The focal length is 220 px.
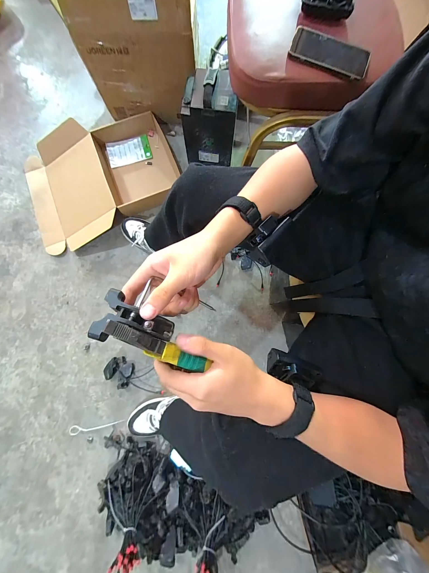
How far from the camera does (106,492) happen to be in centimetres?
71.7

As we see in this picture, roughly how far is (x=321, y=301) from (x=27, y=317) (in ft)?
3.256

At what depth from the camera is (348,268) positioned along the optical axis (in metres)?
0.399

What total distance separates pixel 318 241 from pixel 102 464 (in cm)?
94.1

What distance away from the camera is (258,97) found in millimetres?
473

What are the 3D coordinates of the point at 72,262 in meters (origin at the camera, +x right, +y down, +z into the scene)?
(-0.556, -0.102, 0.851)

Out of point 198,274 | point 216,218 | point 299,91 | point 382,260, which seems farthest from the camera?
point 299,91

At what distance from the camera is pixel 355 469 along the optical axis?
278 mm

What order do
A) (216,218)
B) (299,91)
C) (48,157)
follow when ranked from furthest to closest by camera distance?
(48,157)
(299,91)
(216,218)

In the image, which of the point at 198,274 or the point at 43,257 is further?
the point at 43,257

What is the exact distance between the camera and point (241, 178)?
350 millimetres

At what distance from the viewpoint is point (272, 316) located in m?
0.827

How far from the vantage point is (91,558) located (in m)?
0.756

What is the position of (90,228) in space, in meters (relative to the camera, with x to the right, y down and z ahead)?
(-0.475, -0.228, 0.824)

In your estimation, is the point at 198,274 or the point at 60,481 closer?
the point at 198,274

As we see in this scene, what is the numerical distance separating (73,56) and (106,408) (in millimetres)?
1577

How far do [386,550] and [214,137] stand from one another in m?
1.289

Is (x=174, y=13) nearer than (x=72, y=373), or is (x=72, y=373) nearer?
(x=174, y=13)

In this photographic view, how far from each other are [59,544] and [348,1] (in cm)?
163.6

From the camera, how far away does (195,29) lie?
2.095 ft

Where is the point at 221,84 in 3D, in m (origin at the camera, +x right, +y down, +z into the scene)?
(0.024, -0.661, 0.659)

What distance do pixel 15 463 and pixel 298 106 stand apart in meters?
1.348

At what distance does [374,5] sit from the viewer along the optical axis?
1.410ft
